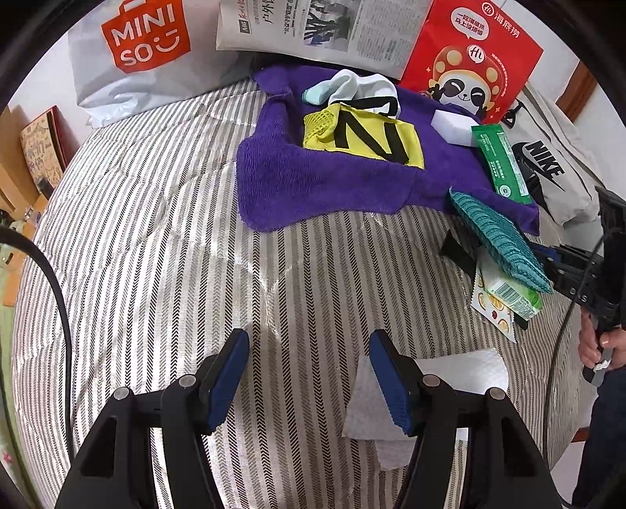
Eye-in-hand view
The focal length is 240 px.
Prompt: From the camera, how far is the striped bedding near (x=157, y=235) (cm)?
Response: about 13.9 centimeters

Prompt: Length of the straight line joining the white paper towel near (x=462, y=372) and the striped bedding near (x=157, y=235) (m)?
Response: about 0.225 meters

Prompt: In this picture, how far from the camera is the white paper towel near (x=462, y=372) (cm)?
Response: about 12.5 centimeters

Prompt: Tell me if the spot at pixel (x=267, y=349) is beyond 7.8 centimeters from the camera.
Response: yes

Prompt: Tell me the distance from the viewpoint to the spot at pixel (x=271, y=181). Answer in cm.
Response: about 13.7 centimeters

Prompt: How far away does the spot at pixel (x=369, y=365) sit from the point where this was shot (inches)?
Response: about 5.0 inches

